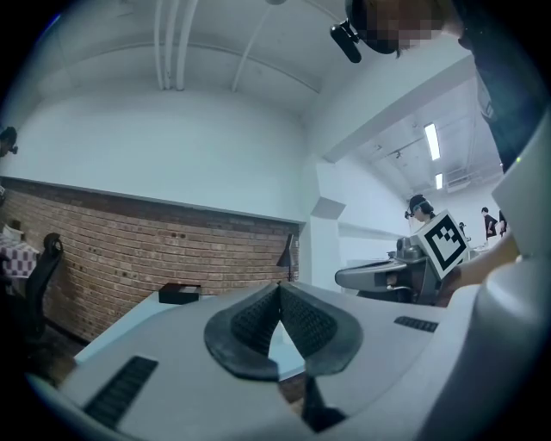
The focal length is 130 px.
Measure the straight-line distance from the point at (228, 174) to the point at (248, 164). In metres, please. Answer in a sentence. It comes to 0.2m.
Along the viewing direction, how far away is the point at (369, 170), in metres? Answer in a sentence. It's about 2.4m away.
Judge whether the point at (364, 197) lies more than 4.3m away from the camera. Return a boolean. false
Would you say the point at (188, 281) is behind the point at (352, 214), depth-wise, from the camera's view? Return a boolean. false
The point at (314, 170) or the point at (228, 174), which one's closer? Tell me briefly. Going with the point at (228, 174).
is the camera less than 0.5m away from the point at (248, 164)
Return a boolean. false
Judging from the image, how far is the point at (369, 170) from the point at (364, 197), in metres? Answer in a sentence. The distance is about 1.0m.
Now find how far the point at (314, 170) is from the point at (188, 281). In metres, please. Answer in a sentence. That's roughly 1.5m.
